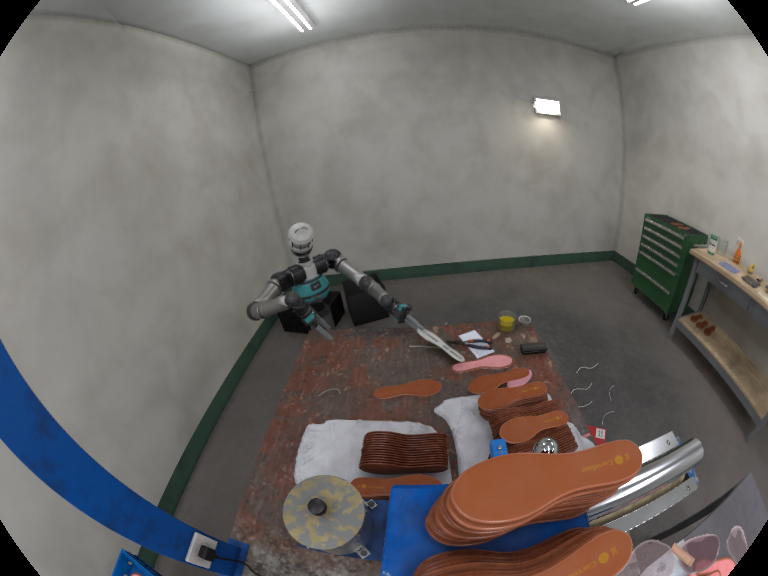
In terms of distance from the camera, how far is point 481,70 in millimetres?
2117

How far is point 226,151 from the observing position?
79.14 inches

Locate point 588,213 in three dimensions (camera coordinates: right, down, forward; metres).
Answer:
(2.694, -0.981, 2.756)

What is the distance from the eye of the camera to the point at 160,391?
118.7 centimetres

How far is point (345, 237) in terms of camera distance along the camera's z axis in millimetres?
3159

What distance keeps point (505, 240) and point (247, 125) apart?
10.784 feet

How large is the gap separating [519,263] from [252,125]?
3.646 meters

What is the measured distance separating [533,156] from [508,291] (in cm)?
160.8

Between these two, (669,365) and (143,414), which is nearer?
(143,414)

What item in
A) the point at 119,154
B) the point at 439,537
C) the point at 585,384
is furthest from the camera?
the point at 585,384

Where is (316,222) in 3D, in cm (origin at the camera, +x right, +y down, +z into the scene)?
(-80.3, -77.9, 308.4)

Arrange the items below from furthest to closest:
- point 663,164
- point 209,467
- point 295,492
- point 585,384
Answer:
1. point 663,164
2. point 585,384
3. point 209,467
4. point 295,492

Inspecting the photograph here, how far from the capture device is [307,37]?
6.058 feet

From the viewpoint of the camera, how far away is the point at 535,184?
2682 mm

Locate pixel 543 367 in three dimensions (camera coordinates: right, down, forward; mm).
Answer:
(618, 308, 892)

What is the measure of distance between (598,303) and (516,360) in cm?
220.2

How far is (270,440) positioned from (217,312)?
4.969 ft

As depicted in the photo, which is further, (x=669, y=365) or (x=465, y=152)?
(x=465, y=152)

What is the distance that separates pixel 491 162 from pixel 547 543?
314.5cm

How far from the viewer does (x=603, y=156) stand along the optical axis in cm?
236.4

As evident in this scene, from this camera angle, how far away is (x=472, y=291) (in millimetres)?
2878

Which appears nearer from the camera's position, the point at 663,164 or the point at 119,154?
the point at 119,154

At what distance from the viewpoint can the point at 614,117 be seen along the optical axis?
2073mm
